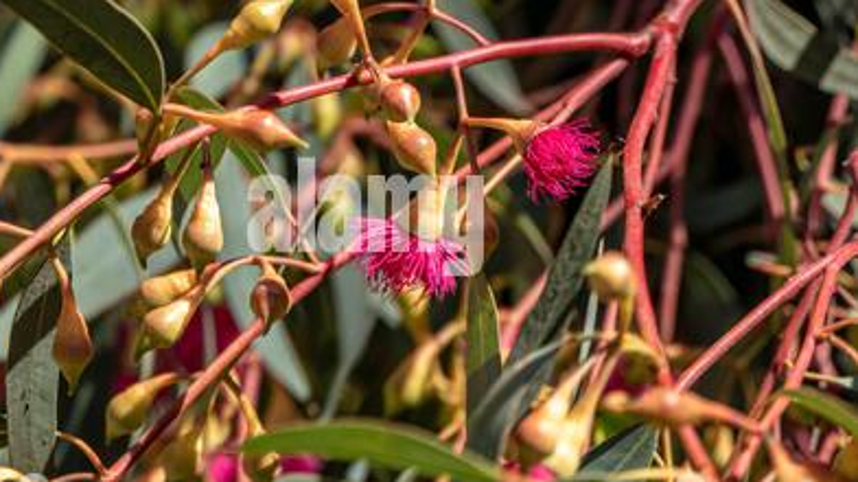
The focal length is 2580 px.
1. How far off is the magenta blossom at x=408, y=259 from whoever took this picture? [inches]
22.1 inches.
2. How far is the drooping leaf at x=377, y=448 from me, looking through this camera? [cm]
49.6 centimeters.
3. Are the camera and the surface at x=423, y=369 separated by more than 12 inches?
Yes.
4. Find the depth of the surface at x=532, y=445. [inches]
19.1 inches.
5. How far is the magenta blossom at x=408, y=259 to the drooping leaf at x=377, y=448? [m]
0.074 meters.
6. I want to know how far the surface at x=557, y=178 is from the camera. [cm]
57.2 centimeters.
